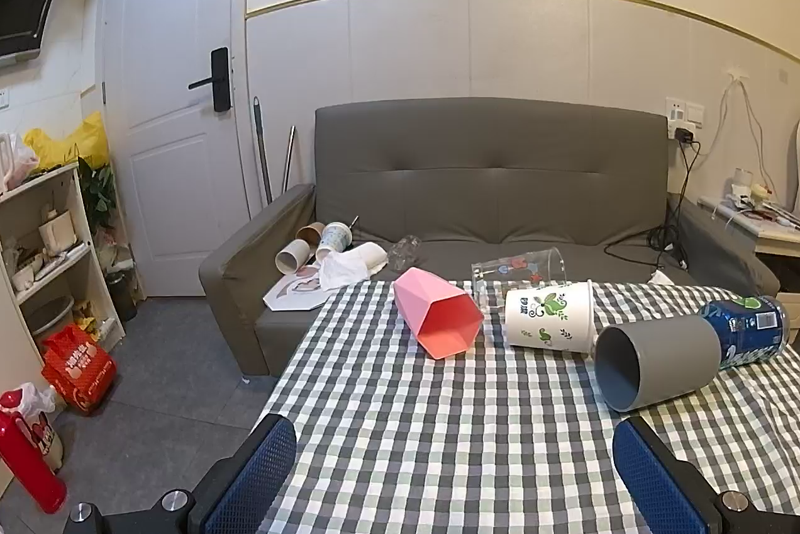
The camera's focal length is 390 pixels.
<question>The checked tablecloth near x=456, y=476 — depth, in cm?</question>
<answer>The checked tablecloth near x=456, y=476 sits about 25.0 cm away.</answer>
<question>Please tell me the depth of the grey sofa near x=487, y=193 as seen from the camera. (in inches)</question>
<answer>The depth is 45.5 in.</answer>
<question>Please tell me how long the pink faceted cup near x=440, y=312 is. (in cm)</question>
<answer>close to 10.6 cm</answer>
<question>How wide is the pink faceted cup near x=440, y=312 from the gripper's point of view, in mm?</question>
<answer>Somewhere near 62 mm.</answer>
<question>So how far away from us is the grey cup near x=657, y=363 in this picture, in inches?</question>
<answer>That's 10.3 in.</answer>
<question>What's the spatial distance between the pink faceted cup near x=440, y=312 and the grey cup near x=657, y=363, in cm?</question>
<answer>Around 19.1 cm.</answer>
